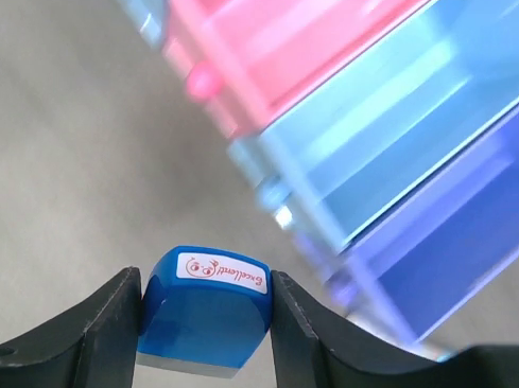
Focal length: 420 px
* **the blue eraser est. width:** 40 mm.
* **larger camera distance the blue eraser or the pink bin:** The pink bin.
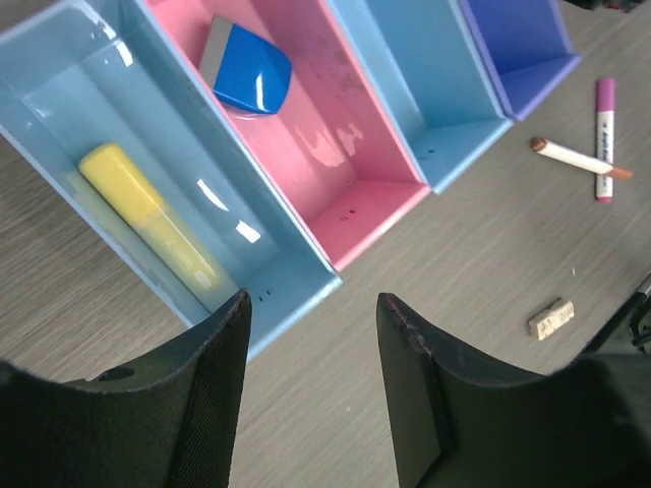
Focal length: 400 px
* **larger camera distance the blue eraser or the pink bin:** The pink bin.
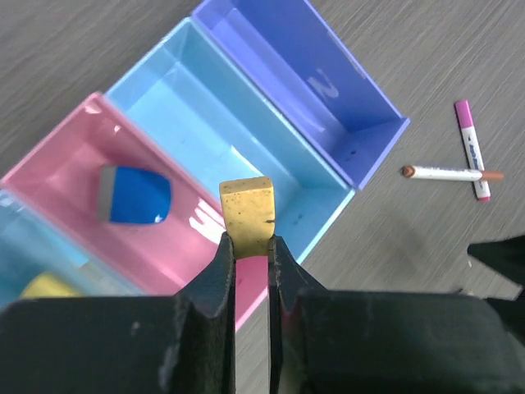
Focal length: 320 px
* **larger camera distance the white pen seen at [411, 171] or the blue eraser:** The white pen.
